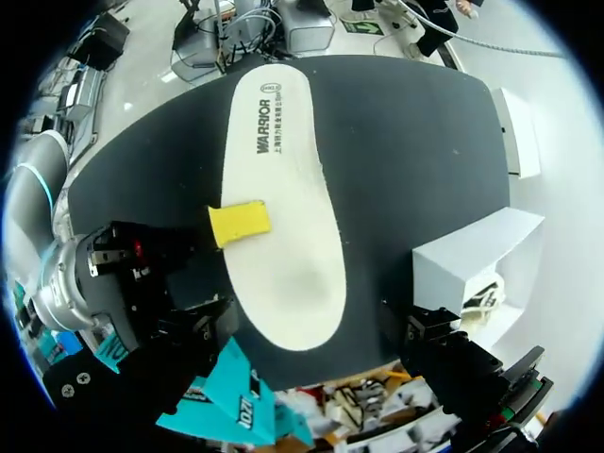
Q1. What depth does the camera see the spot at pixel (226, 250) at? Reply in plain English.
A1. About 13.0 cm.

Q2. Q: distance between the spot at pixel (230, 294) and the spot at pixel (435, 264)? Reply in plain English.
A2. About 34.0 cm.

Q3. Please tell me the depth of the spot at pixel (355, 329) as seen from the camera. Reply in plain English.
A3. The camera is 35.9 cm from the spot at pixel (355, 329).

Q4. Compared with the spot at pixel (230, 294), is the spot at pixel (435, 264) farther from the camera? True or false?
A4. False.

Q5. Which is nearer in depth, the spot at pixel (175, 199) or the spot at pixel (272, 358)? Reply in plain English.
A5. The spot at pixel (175, 199) is in front.

